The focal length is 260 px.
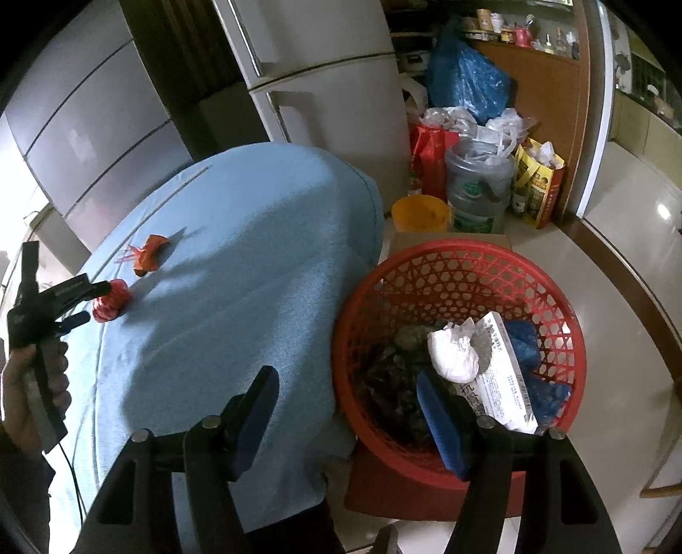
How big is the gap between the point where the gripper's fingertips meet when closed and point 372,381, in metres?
0.086

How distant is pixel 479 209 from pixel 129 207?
1207 mm

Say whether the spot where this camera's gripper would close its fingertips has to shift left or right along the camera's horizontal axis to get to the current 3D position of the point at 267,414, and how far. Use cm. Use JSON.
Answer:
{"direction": "left", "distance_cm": 3.3}

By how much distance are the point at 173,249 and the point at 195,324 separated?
172 mm

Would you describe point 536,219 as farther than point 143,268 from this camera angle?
Yes

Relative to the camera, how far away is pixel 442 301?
31.5 cm

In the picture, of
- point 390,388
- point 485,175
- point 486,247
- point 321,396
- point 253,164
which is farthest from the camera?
point 485,175

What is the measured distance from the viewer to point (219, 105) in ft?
3.119

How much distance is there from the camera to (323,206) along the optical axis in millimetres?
269

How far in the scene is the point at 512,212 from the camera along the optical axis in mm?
963

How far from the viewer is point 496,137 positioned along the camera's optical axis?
0.745 meters

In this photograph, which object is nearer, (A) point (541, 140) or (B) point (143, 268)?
(B) point (143, 268)

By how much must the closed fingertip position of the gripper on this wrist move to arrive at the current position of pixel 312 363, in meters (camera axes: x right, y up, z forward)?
(-0.024, -0.007, 0.049)

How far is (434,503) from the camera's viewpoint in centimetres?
22.2

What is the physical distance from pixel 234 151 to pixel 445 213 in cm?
66.3

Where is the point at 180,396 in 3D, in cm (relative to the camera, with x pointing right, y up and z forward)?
(-13.7, -8.0, 17.9)

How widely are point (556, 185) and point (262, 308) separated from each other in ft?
3.762

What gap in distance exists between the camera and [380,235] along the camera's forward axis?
33.6cm

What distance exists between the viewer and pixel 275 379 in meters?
0.113

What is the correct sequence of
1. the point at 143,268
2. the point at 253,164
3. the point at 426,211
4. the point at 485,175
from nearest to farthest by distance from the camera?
the point at 143,268
the point at 253,164
the point at 485,175
the point at 426,211

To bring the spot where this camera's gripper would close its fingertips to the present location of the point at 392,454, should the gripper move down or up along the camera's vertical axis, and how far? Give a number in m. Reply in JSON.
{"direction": "down", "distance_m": 0.075}

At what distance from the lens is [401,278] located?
280 millimetres

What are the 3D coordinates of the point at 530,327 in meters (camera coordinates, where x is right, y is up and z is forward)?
(0.191, -0.028, 0.220)

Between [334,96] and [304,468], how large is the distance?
3.042ft

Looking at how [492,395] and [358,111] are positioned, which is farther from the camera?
[358,111]

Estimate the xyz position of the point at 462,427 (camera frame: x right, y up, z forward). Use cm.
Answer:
(3.8, -4.1, 7.2)

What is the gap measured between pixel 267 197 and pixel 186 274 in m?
0.145
